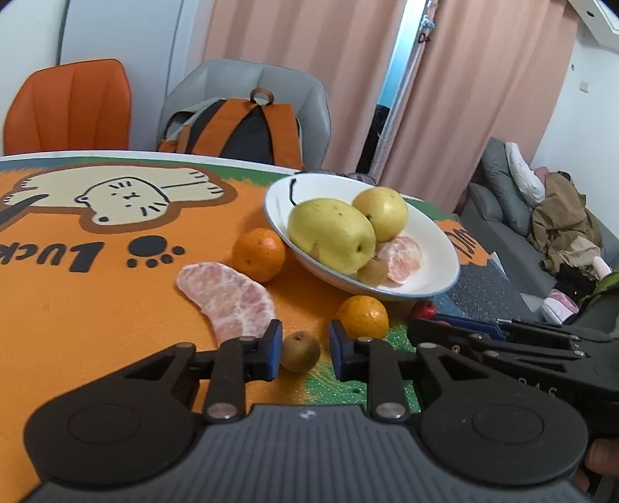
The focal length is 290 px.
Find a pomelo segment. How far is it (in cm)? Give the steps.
Position in the image: (232, 296)
Edge pixels: (203, 315), (252, 280)
Size in the image = √((252 − 203)² + (315 − 280)²) = 60 px
Physical size ≈ 4.2 cm
Distance from the camera = focal length × physical size ÷ size in the image = 290 × 4.2 ÷ 60 = 20.3 cm
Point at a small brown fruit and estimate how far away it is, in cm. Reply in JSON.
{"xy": [300, 350], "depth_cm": 16.2}
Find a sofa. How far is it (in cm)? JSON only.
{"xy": [515, 232], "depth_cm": 158.4}
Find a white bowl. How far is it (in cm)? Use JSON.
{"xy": [433, 248], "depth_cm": 29.9}
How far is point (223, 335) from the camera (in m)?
0.171
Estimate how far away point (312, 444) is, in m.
0.049
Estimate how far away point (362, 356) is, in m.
0.103
